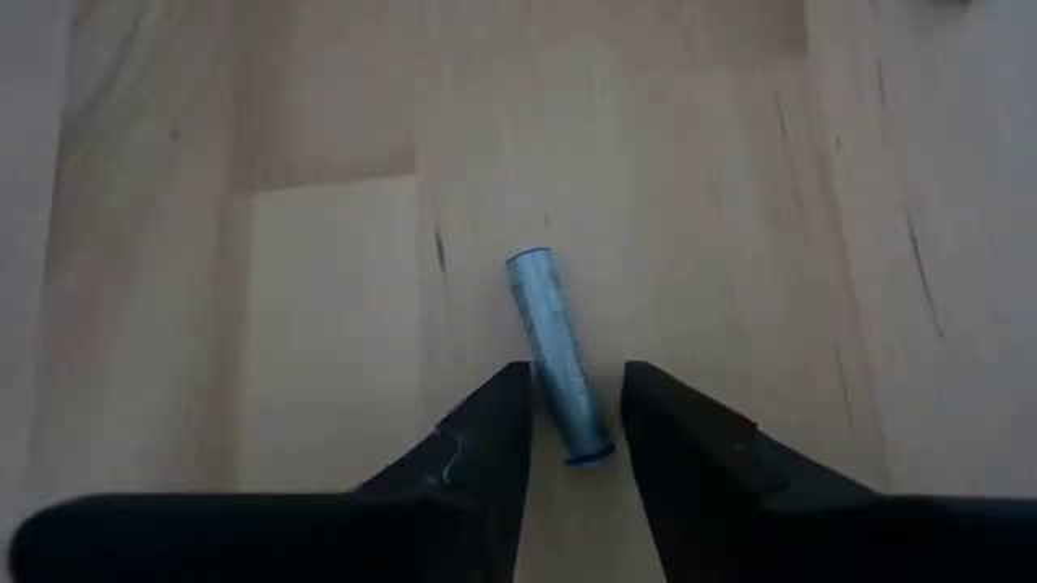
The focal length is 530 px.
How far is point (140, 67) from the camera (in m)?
0.133
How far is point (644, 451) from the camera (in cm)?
9.1
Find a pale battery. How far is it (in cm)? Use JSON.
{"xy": [556, 352], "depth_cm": 10.3}
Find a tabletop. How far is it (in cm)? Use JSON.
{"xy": [243, 243], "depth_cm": 12.1}
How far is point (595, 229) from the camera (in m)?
0.115
